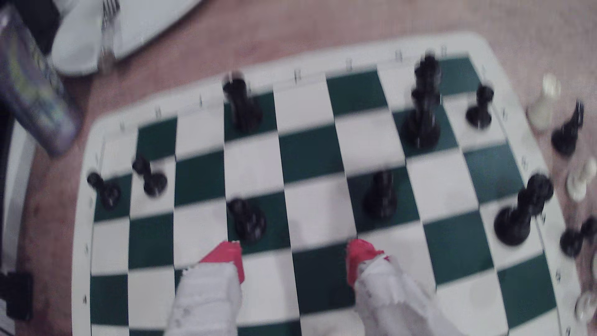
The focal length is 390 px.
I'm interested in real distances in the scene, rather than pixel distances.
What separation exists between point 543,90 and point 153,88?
0.309 m

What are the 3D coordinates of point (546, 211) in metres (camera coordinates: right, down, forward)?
(0.146, 0.022, 0.198)

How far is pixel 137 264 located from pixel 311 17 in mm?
247

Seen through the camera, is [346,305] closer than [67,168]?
Yes

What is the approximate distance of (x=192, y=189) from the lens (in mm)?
241

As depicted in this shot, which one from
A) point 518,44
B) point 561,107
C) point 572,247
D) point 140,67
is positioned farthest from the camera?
point 140,67

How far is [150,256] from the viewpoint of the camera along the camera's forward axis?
22.1 centimetres

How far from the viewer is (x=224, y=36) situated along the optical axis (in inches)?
12.60

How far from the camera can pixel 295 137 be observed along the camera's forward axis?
0.249 meters

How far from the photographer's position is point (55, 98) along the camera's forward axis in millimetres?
249

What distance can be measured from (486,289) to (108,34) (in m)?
0.397

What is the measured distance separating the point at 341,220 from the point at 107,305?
165 millimetres

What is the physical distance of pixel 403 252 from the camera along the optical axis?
0.202m

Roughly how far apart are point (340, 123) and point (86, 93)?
0.865 ft

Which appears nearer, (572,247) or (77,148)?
(572,247)

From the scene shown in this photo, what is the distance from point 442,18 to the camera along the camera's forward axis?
0.296m

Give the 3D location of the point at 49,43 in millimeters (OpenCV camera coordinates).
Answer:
(-373, -187, 376)

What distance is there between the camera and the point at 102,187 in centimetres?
23.5

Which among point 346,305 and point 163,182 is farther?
point 163,182

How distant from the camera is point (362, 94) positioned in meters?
0.259

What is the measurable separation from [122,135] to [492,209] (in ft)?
0.909

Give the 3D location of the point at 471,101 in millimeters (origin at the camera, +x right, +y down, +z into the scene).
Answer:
(110, -52, 244)

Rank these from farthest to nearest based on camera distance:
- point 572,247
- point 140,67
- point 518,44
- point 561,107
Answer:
point 140,67 → point 518,44 → point 561,107 → point 572,247
